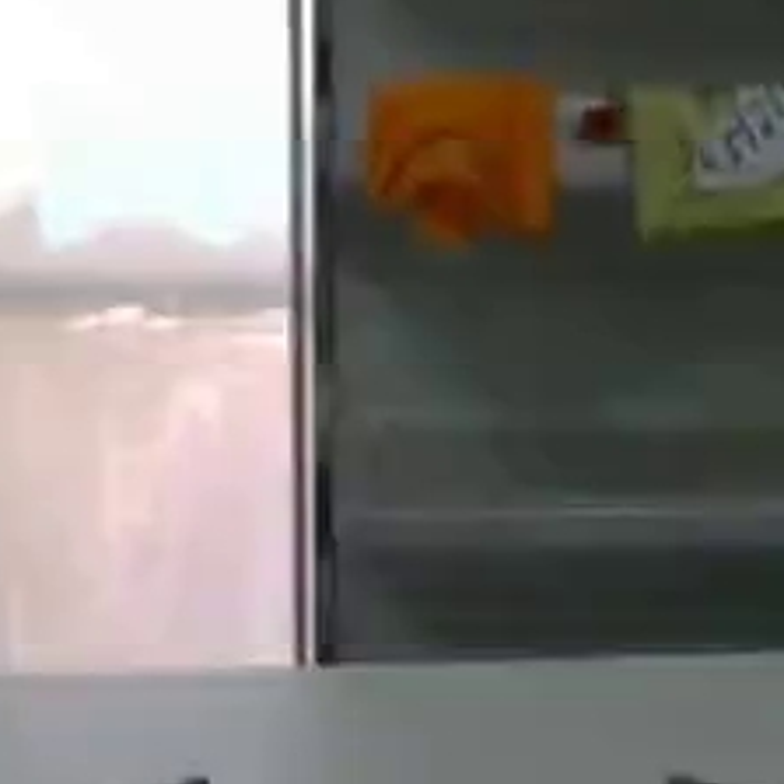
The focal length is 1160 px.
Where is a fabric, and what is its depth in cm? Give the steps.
Position in the image: (456, 127)
Opposite edges: (369, 161), (551, 161)
Size in pixels = 551 - 369 = 182 px
Actual size ≈ 17.3 cm
Distance = focal length * actual size / size in pixels = 1160 * 17.3 / 182 = 110.3 cm
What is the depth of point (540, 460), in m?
1.40
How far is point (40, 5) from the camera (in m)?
1.58
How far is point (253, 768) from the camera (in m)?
0.53
